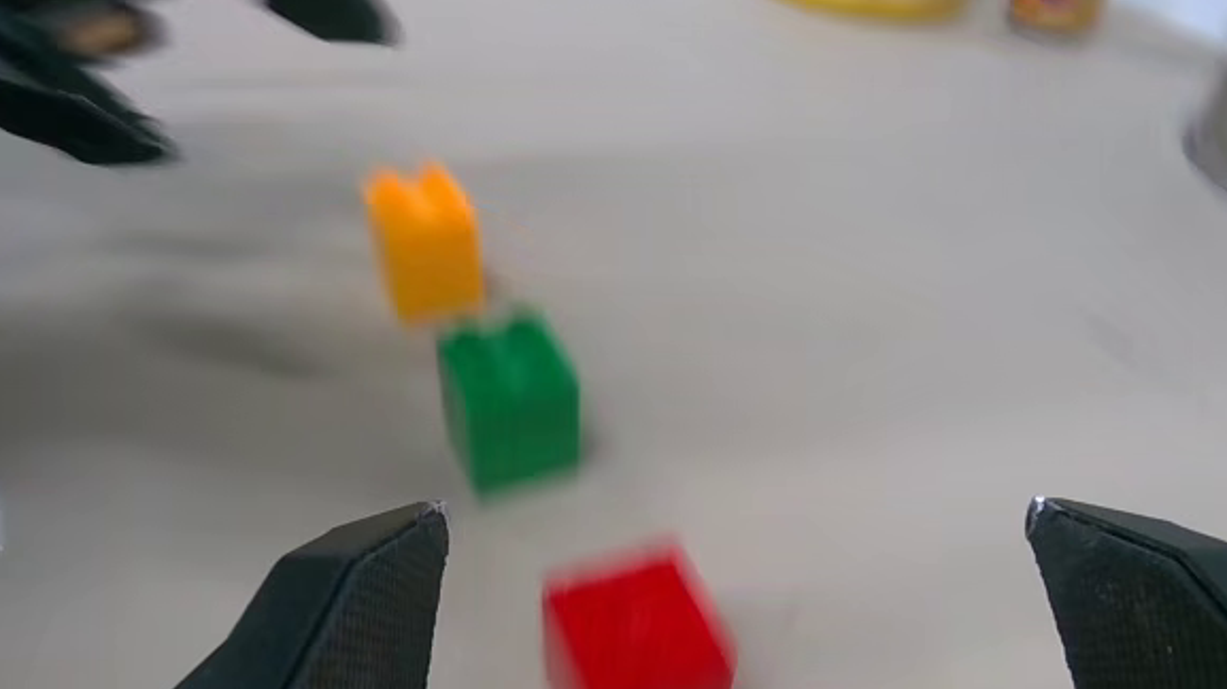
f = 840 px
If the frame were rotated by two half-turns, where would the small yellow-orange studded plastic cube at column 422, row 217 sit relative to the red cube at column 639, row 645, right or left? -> left
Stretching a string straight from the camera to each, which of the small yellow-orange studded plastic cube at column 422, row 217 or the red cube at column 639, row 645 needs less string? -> the red cube
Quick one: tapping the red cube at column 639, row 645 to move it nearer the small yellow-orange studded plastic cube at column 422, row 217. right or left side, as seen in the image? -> right
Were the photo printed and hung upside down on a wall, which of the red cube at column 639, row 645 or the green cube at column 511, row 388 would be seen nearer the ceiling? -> the red cube
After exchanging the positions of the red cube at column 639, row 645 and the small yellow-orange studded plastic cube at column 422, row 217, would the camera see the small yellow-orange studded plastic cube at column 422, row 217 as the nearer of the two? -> yes
